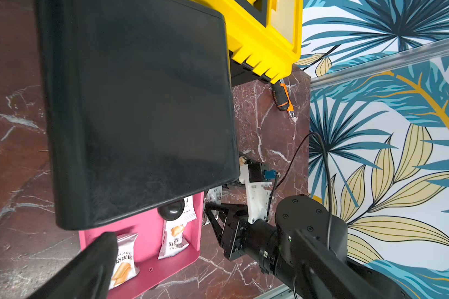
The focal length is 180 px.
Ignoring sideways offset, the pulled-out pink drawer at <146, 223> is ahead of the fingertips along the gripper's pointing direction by 138mm.
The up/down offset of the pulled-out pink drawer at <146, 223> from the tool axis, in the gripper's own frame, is 161mm down.
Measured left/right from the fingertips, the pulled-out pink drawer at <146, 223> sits 89mm left.
